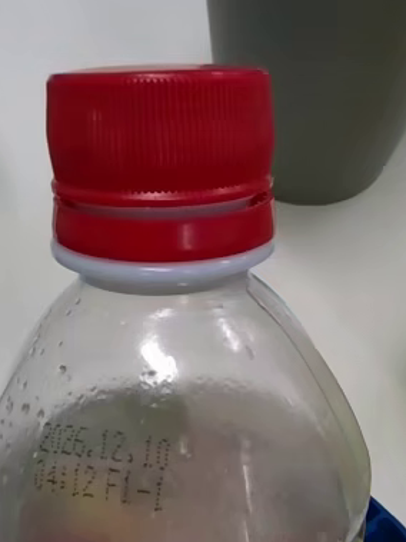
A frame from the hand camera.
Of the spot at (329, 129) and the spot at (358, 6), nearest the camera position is the spot at (358, 6).
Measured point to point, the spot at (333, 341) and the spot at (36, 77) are 40 centimeters apart.
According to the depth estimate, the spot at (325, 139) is 42 centimeters from the camera.
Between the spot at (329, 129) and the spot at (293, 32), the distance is 9 centimeters.
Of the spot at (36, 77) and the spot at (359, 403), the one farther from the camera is the spot at (36, 77).
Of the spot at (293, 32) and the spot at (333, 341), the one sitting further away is the spot at (333, 341).
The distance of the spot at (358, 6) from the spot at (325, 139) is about 12 centimeters.
